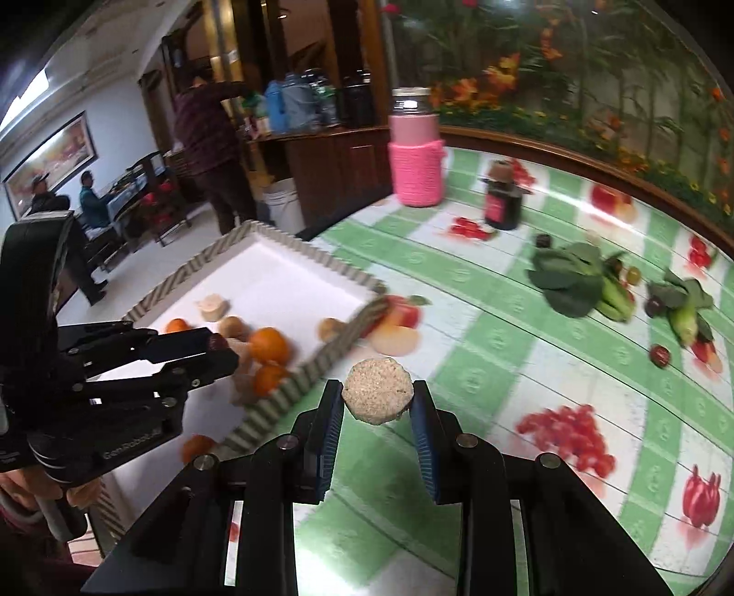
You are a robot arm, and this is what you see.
Prompt: Is the breadth of the pale cake-like puck at x=378, y=388 smaller than 51 millimetres? Write 1 for yes and 0 for no.
Response: 1

Prompt: Depth estimate for the dark jar at x=503, y=199, please. Report lengths in millimeters. Say it as you would aloud.
Response: three hundred nineteen millimetres

Prompt: As seen in the photo, which lies farther from the camera: the pale cake-like puck at x=378, y=388 or the pink knit-sleeved bottle at x=416, y=146?
Response: the pink knit-sleeved bottle

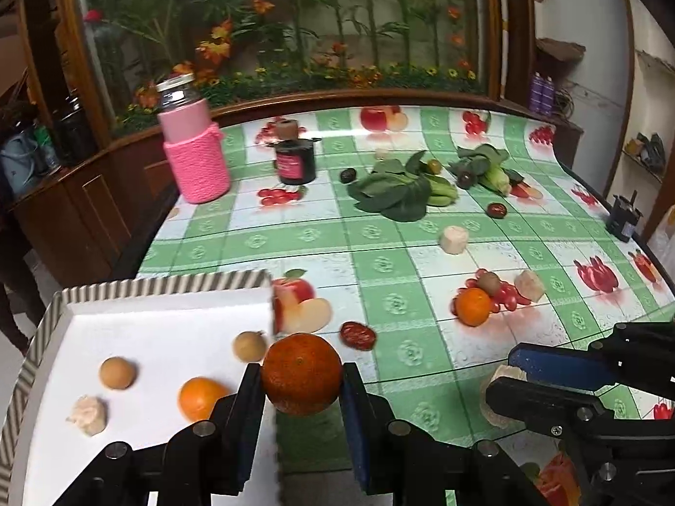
Prompt: Depth estimate for the date at x=357, y=336, please. Report lengths in millimeters. Say it as you would aloud.
Response: two hundred twelve millimetres

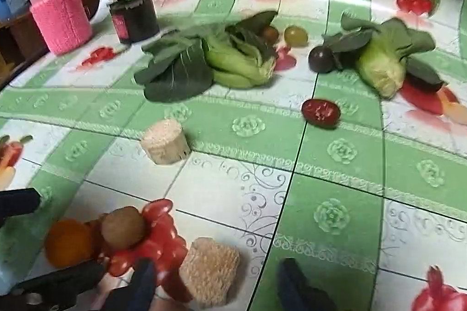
Prompt: Depth estimate for the grainy tan cube at x=209, y=265, please. Report lengths in millimeters. Say it as you would aloud.
Response: one hundred twenty-one millimetres

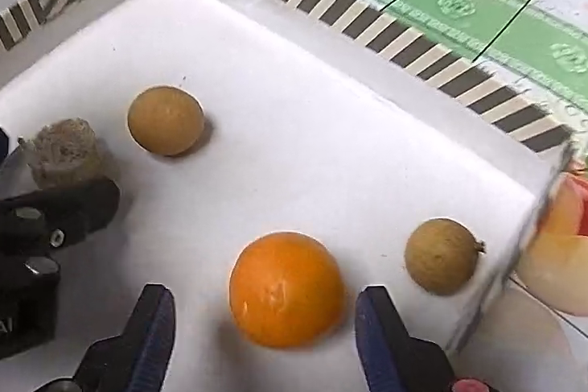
Prompt: Depth estimate for the orange at x=286, y=282, please. Report lengths in millimeters. Say it as you would aloud.
Response: one hundred twenty-seven millimetres

